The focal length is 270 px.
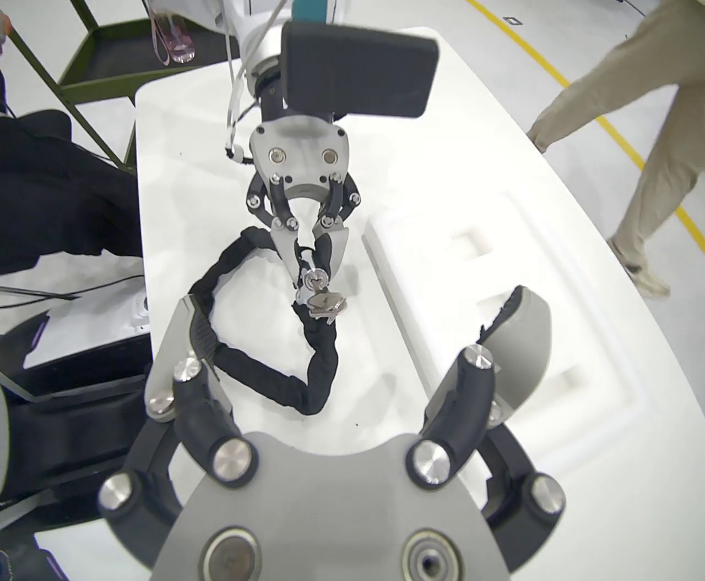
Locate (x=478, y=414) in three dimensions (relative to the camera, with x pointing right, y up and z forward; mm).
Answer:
(39, -36, 69)

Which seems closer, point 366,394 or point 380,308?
point 366,394

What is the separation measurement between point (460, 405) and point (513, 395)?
28mm

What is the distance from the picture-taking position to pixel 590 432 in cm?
23.0

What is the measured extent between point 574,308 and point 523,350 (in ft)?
0.906

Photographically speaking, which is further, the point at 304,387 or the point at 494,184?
the point at 494,184

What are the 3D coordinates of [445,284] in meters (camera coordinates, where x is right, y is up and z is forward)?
(0.118, -0.002, 0.282)

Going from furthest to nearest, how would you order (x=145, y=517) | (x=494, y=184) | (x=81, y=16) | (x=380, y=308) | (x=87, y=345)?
1. (x=81, y=16)
2. (x=87, y=345)
3. (x=494, y=184)
4. (x=380, y=308)
5. (x=145, y=517)

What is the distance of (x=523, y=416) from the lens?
0.241m

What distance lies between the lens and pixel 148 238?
34.7 cm

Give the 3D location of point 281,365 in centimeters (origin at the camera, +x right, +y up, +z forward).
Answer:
(-6.2, -9.1, 29.1)

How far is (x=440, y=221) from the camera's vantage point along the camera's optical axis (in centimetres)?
30.7

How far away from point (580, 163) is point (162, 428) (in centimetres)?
176.9

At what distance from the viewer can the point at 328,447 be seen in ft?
0.870

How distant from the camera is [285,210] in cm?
19.7

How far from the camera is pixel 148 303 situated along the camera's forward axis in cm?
31.8

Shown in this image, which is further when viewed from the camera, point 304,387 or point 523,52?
point 523,52

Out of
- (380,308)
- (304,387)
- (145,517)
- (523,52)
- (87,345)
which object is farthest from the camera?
(523,52)

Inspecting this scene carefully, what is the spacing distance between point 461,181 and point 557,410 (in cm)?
30.4

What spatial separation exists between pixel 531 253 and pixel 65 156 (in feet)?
2.667

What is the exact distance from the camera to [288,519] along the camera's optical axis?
50 millimetres

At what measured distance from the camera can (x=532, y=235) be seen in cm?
30.3

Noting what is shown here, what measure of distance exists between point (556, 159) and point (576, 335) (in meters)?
1.370
